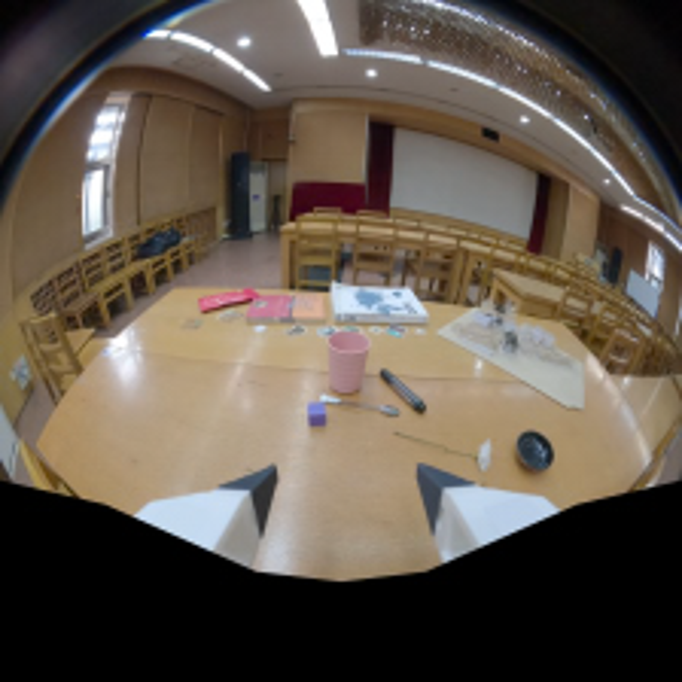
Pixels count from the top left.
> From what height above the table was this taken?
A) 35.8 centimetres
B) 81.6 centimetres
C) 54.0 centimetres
A) 35.8 centimetres
